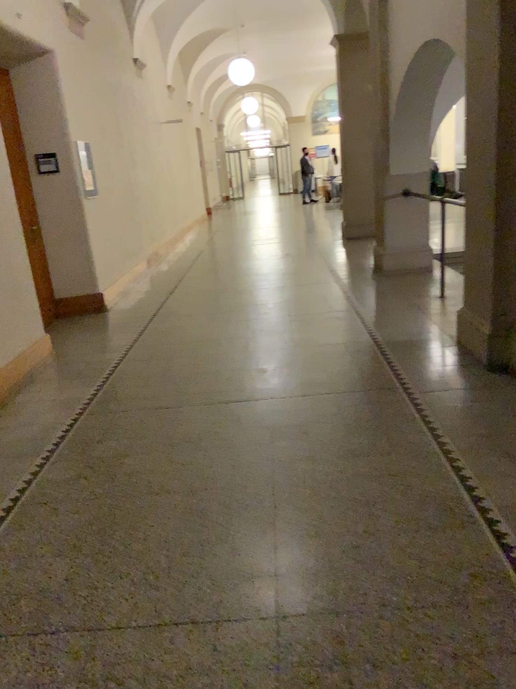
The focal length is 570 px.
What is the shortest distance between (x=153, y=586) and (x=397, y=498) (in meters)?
1.07

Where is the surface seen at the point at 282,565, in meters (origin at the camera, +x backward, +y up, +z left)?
(-2.10, -0.84, -0.09)

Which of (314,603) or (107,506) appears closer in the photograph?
(314,603)

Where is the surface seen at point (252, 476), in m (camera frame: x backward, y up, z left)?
(-2.71, -0.66, 0.02)

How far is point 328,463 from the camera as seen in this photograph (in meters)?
2.76

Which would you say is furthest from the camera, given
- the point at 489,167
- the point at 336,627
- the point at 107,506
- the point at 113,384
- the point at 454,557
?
the point at 113,384

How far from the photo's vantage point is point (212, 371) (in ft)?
13.6

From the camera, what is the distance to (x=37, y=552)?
2.31 m

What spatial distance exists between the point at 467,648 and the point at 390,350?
2698mm

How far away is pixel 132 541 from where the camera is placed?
7.62 feet

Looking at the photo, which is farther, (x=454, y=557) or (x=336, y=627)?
(x=454, y=557)

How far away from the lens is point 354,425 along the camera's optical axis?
3.12 metres

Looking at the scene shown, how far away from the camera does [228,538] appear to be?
2273mm

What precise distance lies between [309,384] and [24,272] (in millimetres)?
2408

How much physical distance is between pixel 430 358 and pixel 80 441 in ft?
7.81

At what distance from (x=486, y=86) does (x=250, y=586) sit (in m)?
3.13

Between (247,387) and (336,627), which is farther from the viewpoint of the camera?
(247,387)

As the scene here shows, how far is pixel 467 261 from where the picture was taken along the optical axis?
3859 mm

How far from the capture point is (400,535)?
219cm

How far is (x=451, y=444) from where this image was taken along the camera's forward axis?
9.23ft

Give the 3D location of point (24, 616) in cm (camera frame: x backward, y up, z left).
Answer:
(-197, -97, 80)

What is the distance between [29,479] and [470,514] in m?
2.09

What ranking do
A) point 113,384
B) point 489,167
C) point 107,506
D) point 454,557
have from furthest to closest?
point 113,384
point 489,167
point 107,506
point 454,557
